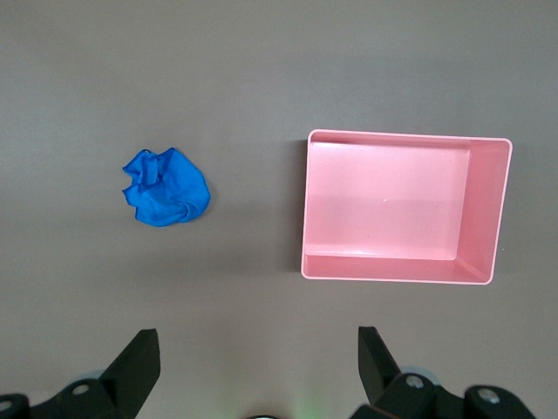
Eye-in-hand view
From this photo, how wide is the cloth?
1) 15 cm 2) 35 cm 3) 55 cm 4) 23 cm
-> 1)
